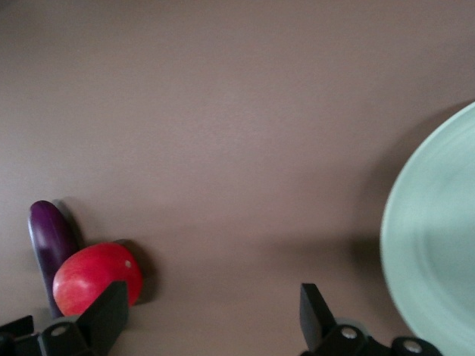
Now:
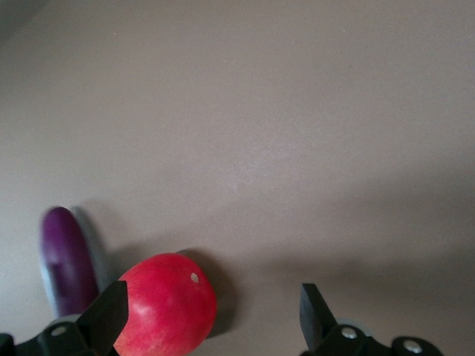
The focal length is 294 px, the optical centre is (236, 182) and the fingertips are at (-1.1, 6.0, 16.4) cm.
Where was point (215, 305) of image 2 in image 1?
[141, 283]
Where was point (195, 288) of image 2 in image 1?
[127, 271]
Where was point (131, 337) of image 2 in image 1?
[76, 303]
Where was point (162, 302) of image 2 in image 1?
[101, 280]
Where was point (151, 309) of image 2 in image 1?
[93, 285]
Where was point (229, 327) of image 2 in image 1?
[150, 299]
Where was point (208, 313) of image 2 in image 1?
[135, 289]
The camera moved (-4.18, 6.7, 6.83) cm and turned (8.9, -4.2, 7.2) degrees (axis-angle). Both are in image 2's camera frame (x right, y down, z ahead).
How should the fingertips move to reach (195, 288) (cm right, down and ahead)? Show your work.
Same point in image 1: (127, 271)
Lens distortion: small
With the camera's turn undone = (127, 271) rotated by (-8.9, 4.2, -7.2) degrees = (160, 333)
Disparity in y = 333 - 288 = 45 px
Pixels from centre = 333 - 182 = 151 px
Depth = (focal length * move down - pixels from centre * move ahead) / disparity = (294 * 6.7 - 151 * 6.83) / 45 = (1969.8 - 1031.33) / 45 = 938.47 / 45 = 20.9 cm
Right of the camera = (x - centre x) * depth / focal length = (195 - 236) * 20.9 / 294 = -2.9 cm
Down from the camera = (y - centre y) * depth / focal length = (288 - 182) * 20.9 / 294 = 7.5 cm
From the fingertips = (right, down, depth) - fingertips = (-2.9, 7.5, 20.9) - (-1.1, 6.0, 16.4) = (-1.8, 1.5, 4.5) cm
Would the fingertips close on that exact spot? no
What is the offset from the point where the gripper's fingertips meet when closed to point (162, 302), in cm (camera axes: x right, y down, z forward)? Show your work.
Same point in image 1: (101, 280)
Lens distortion: small
With the camera's turn undone = (101, 280) rotated by (-8.9, 4.2, -7.2) degrees = (134, 346)
Disparity in y = 346 - 302 = 44 px
Pixels from centre = 346 - 182 = 164 px
Depth = (focal length * move down - pixels from centre * move ahead) / disparity = (294 * 6.7 - 164 * 6.83) / 44 = (1969.8 - 1120.12) / 44 = 849.68 / 44 = 19.3 cm
Right of the camera = (x - centre x) * depth / focal length = (162 - 236) * 19.3 / 294 = -4.9 cm
Down from the camera = (y - centre y) * depth / focal length = (302 - 182) * 19.3 / 294 = 7.9 cm
From the fingertips = (right, down, depth) - fingertips = (-4.9, 7.9, 19.3) - (-1.1, 6.0, 16.4) = (-3.8, 1.9, 2.9) cm
Would the fingertips close on that exact spot? no
